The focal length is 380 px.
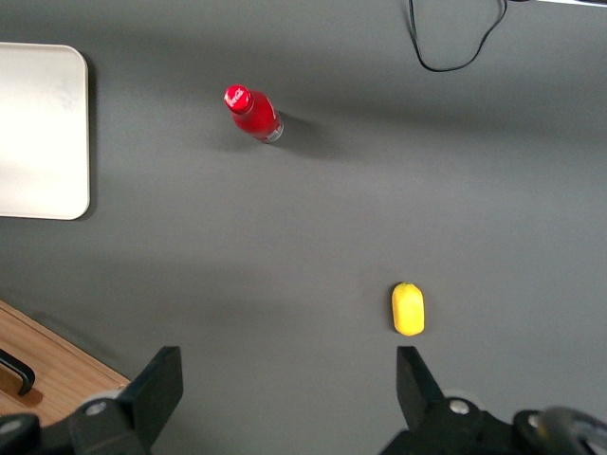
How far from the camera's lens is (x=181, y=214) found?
58.3 cm

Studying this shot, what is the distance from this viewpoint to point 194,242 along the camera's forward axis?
58.8 cm

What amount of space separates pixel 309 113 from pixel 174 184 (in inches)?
9.14

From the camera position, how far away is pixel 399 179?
571 millimetres

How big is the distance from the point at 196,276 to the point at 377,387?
0.345m

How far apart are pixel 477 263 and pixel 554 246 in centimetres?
11.8

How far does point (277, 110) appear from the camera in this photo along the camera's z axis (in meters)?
0.560

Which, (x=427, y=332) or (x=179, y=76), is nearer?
(x=179, y=76)

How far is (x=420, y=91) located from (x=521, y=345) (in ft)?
1.406

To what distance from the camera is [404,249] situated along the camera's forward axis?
584mm

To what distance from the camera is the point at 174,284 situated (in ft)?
1.962

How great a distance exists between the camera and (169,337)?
2.072 ft

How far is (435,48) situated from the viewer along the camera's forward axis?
1.792 ft

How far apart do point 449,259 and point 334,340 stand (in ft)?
0.731

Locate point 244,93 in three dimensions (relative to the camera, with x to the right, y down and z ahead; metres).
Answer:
(-0.070, -0.142, 0.406)

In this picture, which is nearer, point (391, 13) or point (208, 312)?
point (391, 13)

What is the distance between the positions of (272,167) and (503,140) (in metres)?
0.346

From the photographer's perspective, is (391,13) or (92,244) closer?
(391,13)

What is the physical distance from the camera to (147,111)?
1.859 feet

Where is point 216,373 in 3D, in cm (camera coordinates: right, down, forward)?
(-15.2, 24.5, 61.9)

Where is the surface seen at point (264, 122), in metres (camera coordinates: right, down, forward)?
(-0.054, -0.122, 0.449)
